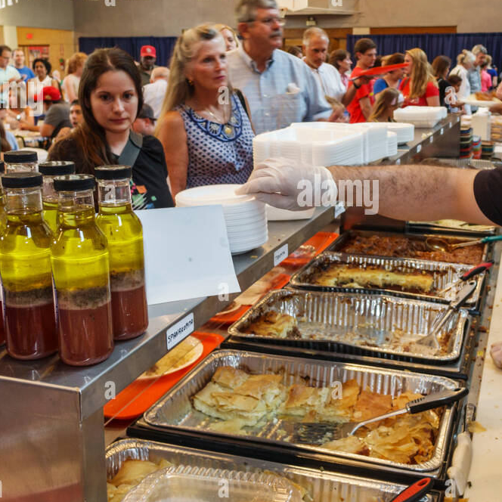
Of the glass bottle with oil @ (81, 274) and the aluminum foil tray @ (307, 479), the camera is closer to the glass bottle with oil.
Looking through the camera, point (206, 246) is about 1.10 m away.
The camera depth at the latex glove on hand @ (291, 184) is 1.34 m.
Relative to the camera, point (26, 388) sits at a depth of 0.87 m.
From where the picture was taken, point (397, 385) is about 1.58 m away.
The distance from the camera to point (237, 419) comes out to 1.50 m.
